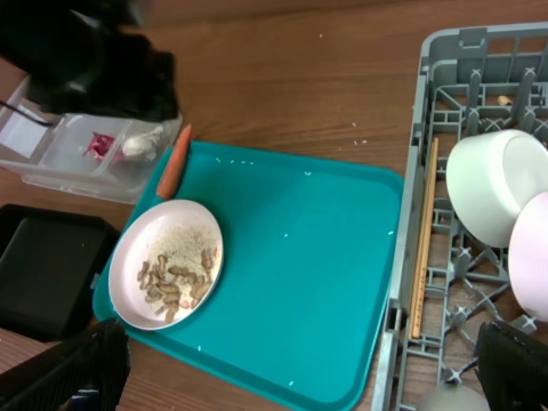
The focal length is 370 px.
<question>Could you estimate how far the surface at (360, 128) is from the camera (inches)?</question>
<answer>Around 20.9 inches.</answer>
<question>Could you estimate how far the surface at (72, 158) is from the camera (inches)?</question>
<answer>Around 29.2 inches.</answer>
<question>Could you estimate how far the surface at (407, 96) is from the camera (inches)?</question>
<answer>Around 20.6 inches.</answer>
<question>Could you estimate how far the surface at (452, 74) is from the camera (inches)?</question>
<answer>Around 18.3 inches.</answer>
